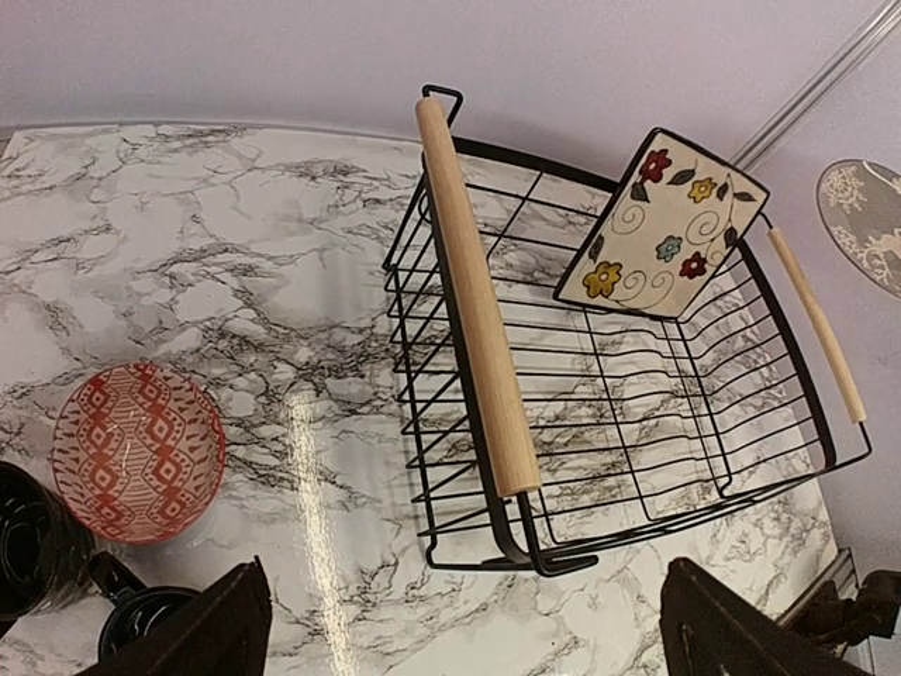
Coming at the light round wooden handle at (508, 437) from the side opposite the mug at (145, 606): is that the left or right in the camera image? right
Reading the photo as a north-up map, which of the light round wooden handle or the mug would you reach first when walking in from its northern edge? the light round wooden handle
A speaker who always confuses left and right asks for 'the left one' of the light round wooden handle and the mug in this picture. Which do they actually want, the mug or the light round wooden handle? the light round wooden handle
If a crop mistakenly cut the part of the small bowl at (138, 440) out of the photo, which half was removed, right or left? left
